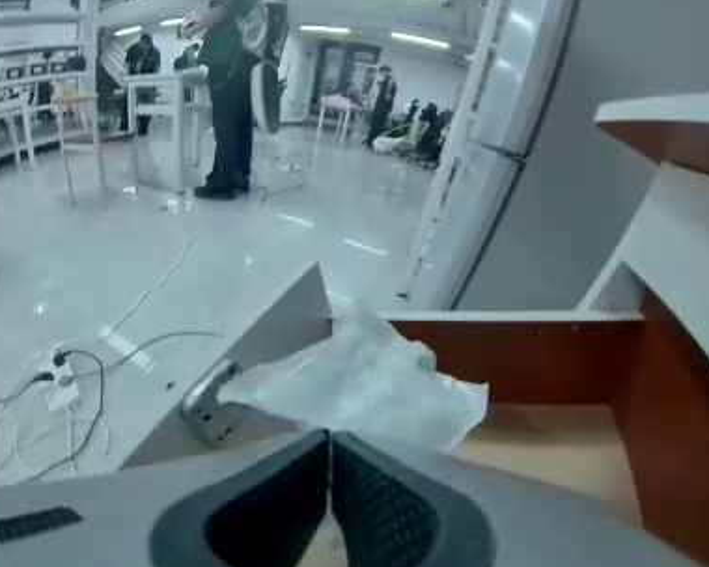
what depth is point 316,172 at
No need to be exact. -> Point 316,172 sits about 2.8 m away.
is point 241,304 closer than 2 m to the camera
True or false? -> True
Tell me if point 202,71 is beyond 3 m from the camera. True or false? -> False
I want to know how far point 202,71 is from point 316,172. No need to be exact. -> About 1.5 m apart.
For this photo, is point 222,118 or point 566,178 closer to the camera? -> Should be point 566,178.
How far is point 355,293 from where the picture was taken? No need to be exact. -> Point 355,293 sits about 1.2 m away.
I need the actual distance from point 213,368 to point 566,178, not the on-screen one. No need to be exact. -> My estimate is 0.6 m.
